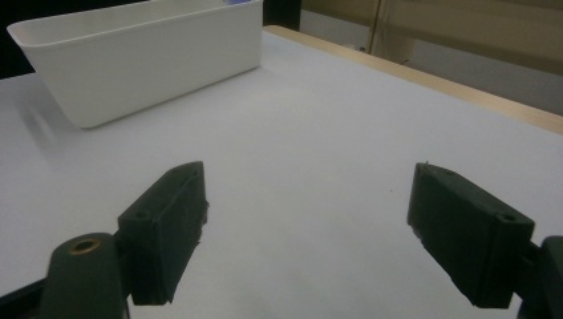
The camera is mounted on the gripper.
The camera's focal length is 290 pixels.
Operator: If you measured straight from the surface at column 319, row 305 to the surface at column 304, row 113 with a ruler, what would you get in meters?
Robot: 0.219
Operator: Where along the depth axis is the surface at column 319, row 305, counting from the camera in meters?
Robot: 0.178
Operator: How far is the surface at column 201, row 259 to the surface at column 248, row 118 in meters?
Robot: 0.177
